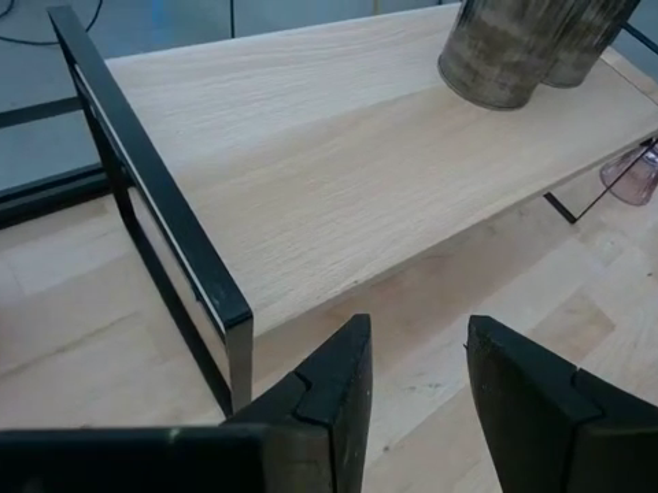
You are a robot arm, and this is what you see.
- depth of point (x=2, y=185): 138.5 centimetres
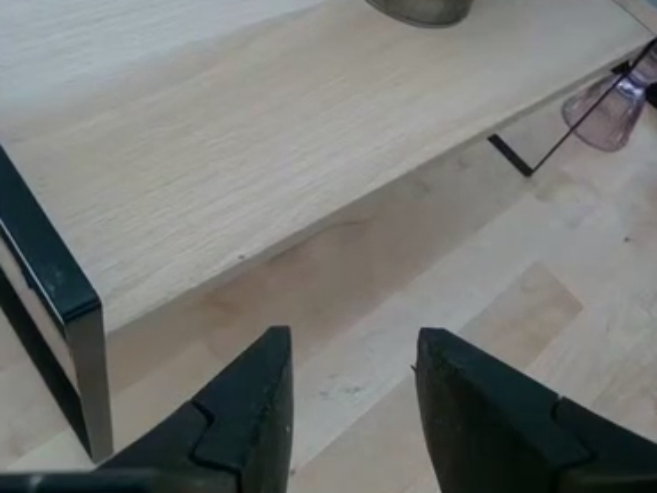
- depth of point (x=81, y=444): 29.5 centimetres
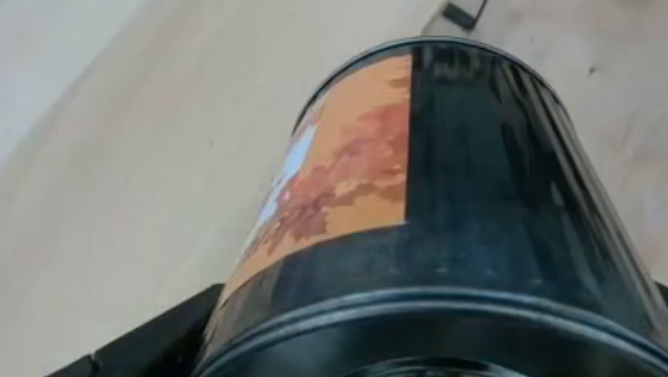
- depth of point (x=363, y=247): 6.9 centimetres
